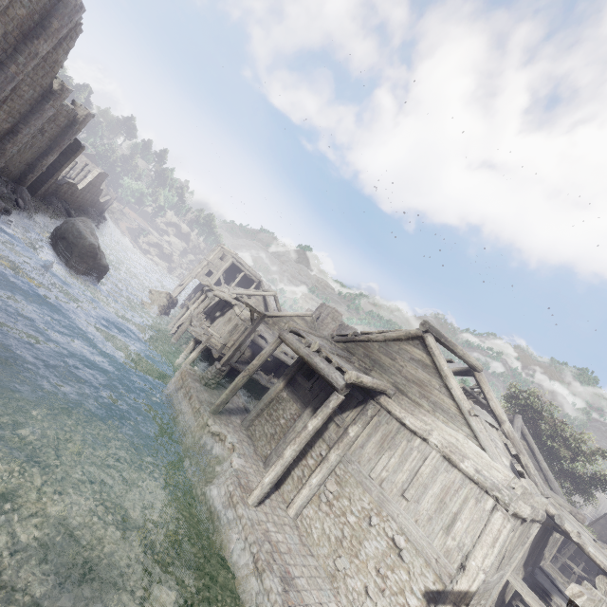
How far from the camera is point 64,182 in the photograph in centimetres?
3509

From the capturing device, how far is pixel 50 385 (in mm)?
10242

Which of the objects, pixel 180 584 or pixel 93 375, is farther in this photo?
pixel 93 375

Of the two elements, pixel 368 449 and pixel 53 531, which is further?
pixel 368 449

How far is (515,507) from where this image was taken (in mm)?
8039

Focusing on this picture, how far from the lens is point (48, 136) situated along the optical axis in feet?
84.1

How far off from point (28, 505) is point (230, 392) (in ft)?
24.8

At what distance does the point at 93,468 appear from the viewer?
8500 millimetres

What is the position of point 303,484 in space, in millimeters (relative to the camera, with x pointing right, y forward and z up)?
(-18, 11523, -6860)

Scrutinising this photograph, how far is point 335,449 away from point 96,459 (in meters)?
7.62

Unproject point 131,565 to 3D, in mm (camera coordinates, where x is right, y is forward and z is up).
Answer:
(-3888, 6855, -5924)

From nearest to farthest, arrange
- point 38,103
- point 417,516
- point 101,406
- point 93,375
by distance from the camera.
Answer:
1. point 417,516
2. point 101,406
3. point 93,375
4. point 38,103

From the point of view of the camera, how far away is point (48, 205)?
33625 millimetres

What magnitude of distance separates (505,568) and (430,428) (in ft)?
19.8

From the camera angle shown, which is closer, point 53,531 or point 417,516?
point 53,531

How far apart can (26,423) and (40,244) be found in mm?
20339

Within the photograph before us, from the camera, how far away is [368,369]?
12.1 meters

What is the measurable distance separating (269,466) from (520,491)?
8596 mm

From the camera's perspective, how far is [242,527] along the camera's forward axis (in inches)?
344

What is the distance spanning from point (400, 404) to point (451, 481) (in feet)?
9.11

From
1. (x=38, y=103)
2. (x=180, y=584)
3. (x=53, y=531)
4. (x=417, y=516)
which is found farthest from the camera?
(x=38, y=103)

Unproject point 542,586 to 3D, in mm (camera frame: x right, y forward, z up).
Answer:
(10289, 13039, -12163)

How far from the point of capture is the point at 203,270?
3928cm
